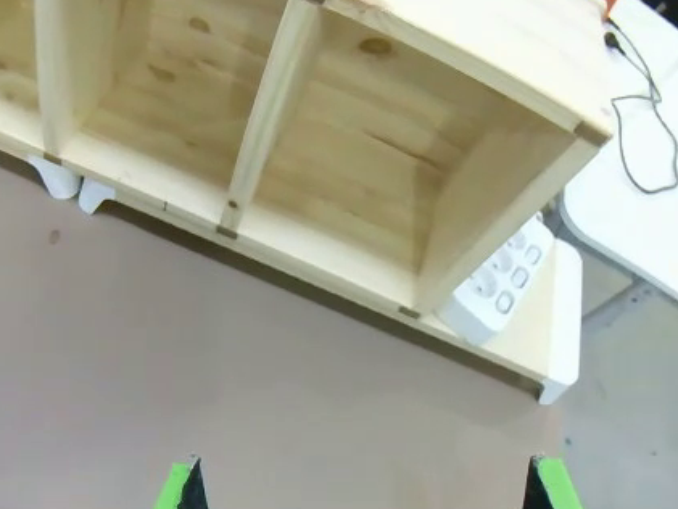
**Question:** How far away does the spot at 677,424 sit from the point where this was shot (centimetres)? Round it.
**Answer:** 188 centimetres

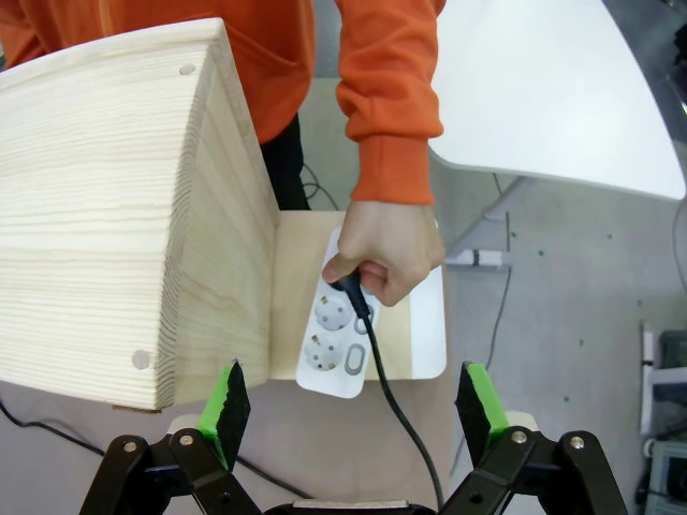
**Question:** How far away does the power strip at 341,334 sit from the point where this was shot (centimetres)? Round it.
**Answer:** 39 centimetres

